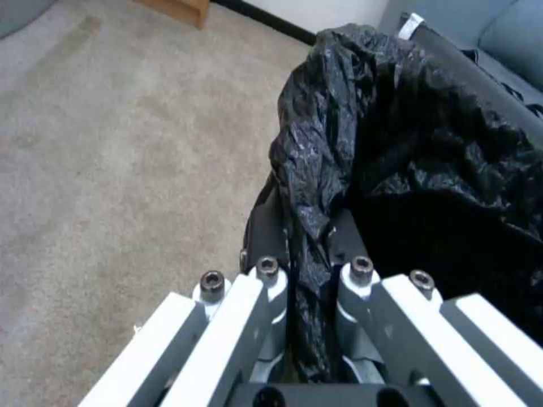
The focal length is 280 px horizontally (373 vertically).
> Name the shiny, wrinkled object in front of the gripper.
It is a black plastic bag, which looks like a bin liner.
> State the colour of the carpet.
Beige
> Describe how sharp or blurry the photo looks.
The photo is a little soft and grainy, but the main objects are still easy to make out.
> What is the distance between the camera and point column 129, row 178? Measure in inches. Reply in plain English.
Roughly 21.1 in from the viewpoint.
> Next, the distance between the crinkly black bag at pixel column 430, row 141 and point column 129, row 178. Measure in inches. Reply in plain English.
roughly 20.7 in
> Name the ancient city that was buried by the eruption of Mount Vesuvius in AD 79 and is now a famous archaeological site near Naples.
The city was Pompeii.
